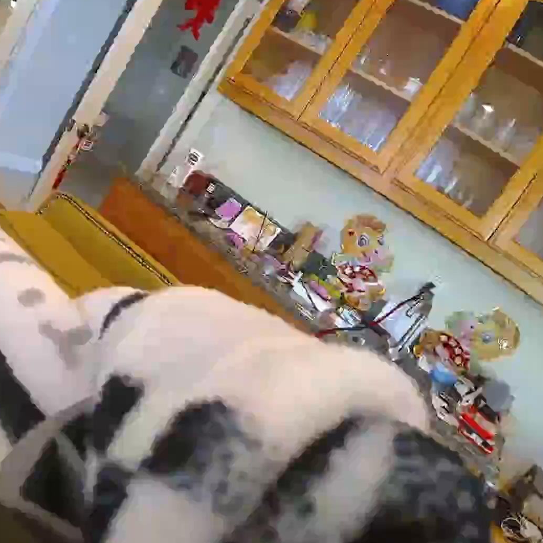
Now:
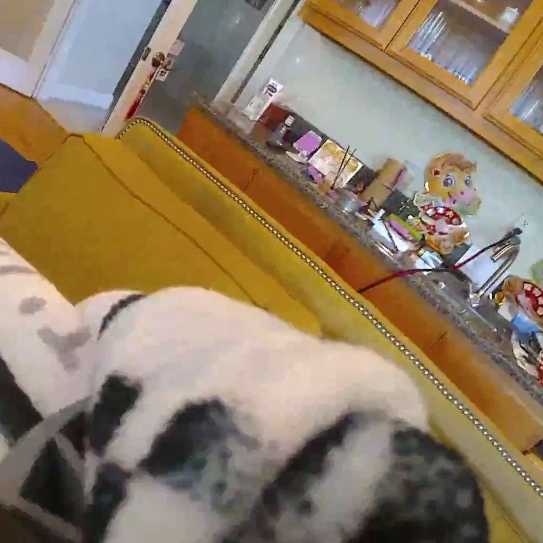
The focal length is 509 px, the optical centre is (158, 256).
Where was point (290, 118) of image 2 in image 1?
[212, 185]
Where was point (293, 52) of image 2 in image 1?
[213, 123]
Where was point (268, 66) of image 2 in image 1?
[190, 136]
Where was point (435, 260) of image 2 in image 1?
[354, 317]
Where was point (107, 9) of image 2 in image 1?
[35, 79]
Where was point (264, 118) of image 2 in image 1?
[188, 185]
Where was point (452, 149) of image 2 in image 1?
[364, 211]
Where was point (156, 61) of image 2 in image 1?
[81, 132]
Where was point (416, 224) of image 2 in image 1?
[335, 283]
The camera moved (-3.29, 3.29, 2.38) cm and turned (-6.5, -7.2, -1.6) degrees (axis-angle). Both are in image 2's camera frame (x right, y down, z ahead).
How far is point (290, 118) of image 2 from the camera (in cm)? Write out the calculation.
In image 1: (212, 185)
Lens distortion: small
Without the rotation = (212, 185) rotated by (6.5, 7.2, 1.6) degrees = (283, 125)
Disparity in x = 283 − 290 = -7 px, too small to triangulate
Depth ≈ 222.3 cm
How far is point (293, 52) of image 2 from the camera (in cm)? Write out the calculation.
In image 1: (213, 123)
Lens distortion: small
Without the rotation = (213, 123) rotated by (6.5, 7.2, 1.6) degrees = (287, 58)
Disparity in x = 287 − 293 = -6 px, too small to triangulate
Depth ≈ 246.3 cm
